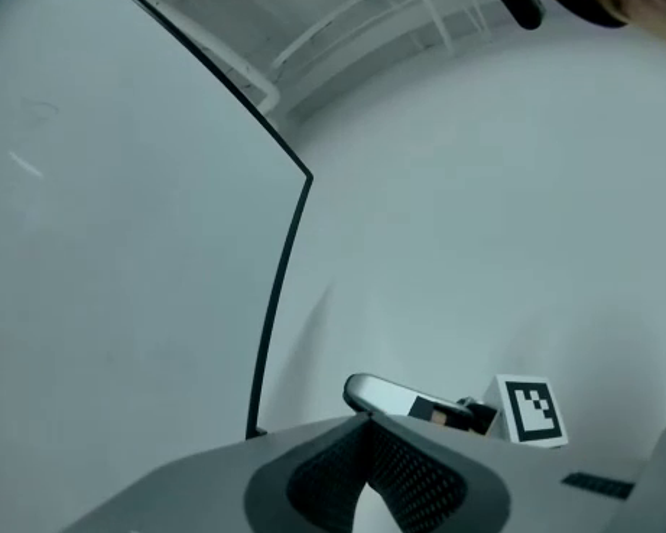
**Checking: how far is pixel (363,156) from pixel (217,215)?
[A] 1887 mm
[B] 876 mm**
B

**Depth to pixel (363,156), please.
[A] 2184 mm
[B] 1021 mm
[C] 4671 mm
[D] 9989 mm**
B

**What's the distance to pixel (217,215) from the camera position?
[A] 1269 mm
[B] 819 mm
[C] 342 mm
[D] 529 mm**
C

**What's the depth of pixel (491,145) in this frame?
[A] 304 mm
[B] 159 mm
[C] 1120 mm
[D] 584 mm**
D

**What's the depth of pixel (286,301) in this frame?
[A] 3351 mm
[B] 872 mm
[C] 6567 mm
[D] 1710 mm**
B

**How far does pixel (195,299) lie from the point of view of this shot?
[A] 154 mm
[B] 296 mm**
B

